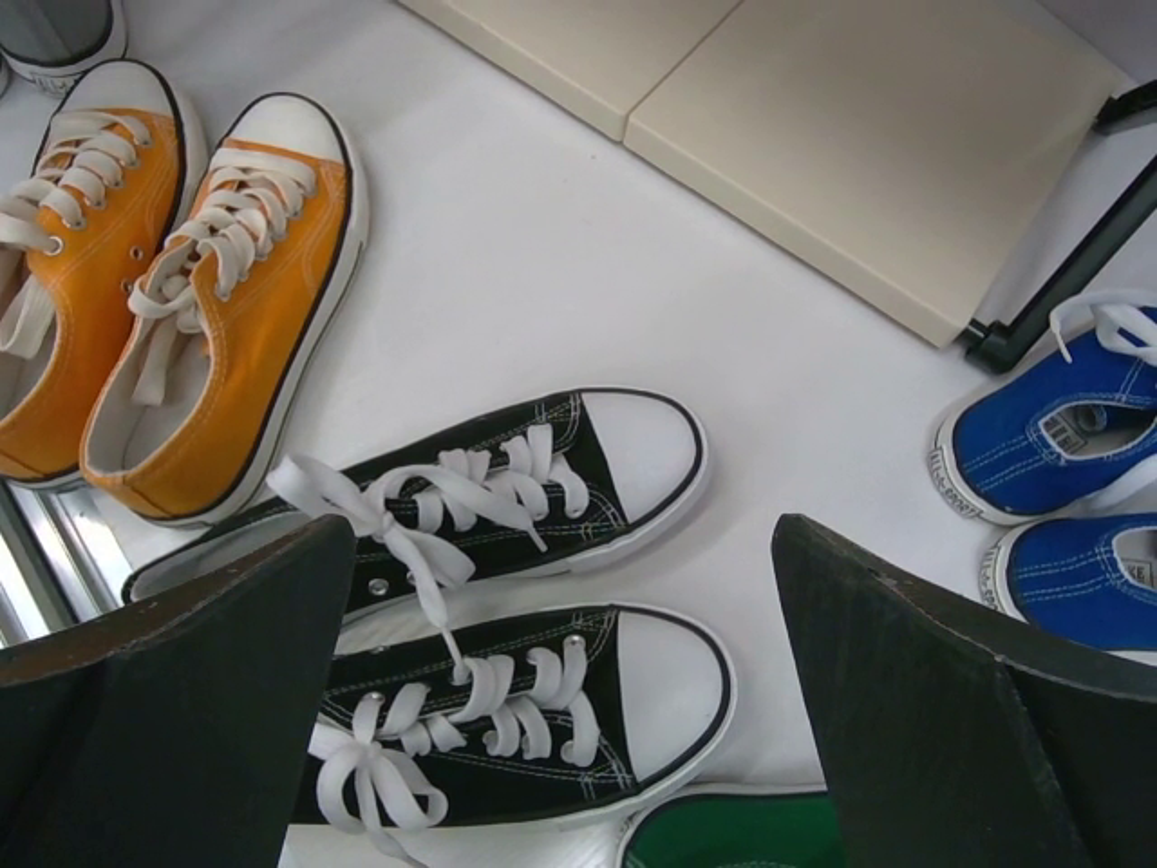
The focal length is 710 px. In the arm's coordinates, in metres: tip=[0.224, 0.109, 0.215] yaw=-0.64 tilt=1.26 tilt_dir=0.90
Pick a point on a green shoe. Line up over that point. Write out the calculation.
Green shoe: pixel (713, 827)
Going straight down, the gripper lands at: (531, 631)
Offset right in the picture ≈ 0.074 m
Offset up in the picture ≈ -0.076 m
Picture right, in the arm's axes = (cos(yaw), sin(yaw)) = (cos(-0.64), sin(-0.64)) = (0.802, -0.597)
Picture up, in the arm's axes = (-sin(yaw), cos(yaw)) = (0.597, 0.802)
Move = offset right × picture right + offset up × picture up = 0.074 × (0.802, -0.597) + (-0.076) × (0.597, 0.802) = (0.014, -0.105) m
Goal = tip + move = (0.224, 0.109) + (0.014, -0.105) = (0.238, 0.004) m
Distance to move = √(0.014² + (-0.105)²) = 0.106 m
Already lined up (within 0.02 m)? 0.106 ≥ 0.02, so no
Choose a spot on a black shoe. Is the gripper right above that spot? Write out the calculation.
Black shoe: pixel (608, 700)
Going straight down, the gripper lands at: (531, 631)
Offset right in the picture ≈ 0.032 m
Offset up in the picture ≈ -0.028 m
Picture right, in the arm's axes = (cos(yaw), sin(yaw)) = (cos(-0.64), sin(-0.64)) = (0.802, -0.597)
Picture up, in the arm's axes = (-sin(yaw), cos(yaw)) = (0.597, 0.802)
Move = offset right × picture right + offset up × picture up = 0.032 × (0.802, -0.597) + (-0.028) × (0.597, 0.802) = (0.009, -0.042) m
Goal = tip + move = (0.224, 0.109) + (0.009, -0.042) = (0.233, 0.067) m
Distance to move = √(0.009² + (-0.042)²) = 0.043 m
Lined up (within 0.02 m)? 0.043 ≥ 0.02, so no
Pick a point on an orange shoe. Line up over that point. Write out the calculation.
Orange shoe: pixel (239, 297)
Going straight down, the gripper lands at: (531, 631)
Offset right in the picture ≈ -0.140 m
Offset up in the picture ≈ 0.148 m
Picture right, in the arm's axes = (cos(yaw), sin(yaw)) = (cos(-0.64), sin(-0.64)) = (0.802, -0.597)
Picture up, in the arm's axes = (-sin(yaw), cos(yaw)) = (0.597, 0.802)
Move = offset right × picture right + offset up × picture up = -0.140 × (0.802, -0.597) + 0.148 × (0.597, 0.802) = (-0.024, 0.202) m
Goal = tip + move = (0.224, 0.109) + (-0.024, 0.202) = (0.200, 0.311) m
Distance to move = √((-0.024)² + 0.202²) = 0.203 m
Already lined up (within 0.02 m)? 0.203 ≥ 0.02, so no
